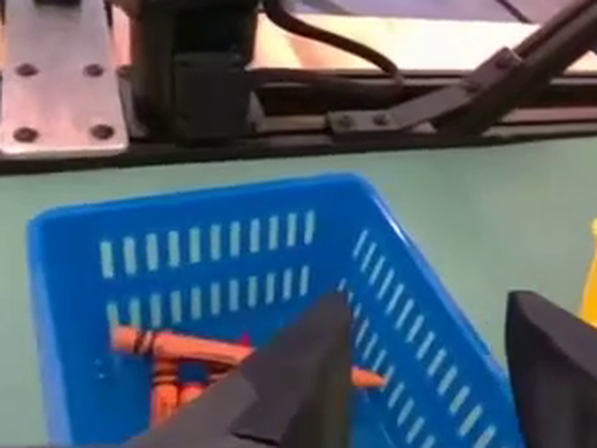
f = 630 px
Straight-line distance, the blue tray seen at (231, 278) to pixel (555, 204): 8 inches.
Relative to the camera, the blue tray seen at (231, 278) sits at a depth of 9 inches.
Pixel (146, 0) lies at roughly 10 inches from the camera.
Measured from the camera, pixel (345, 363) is 4 inches away.
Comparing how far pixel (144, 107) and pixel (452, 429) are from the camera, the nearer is pixel (452, 429).
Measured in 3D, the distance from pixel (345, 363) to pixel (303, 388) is 1 inch.
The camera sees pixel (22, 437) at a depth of 8 inches.
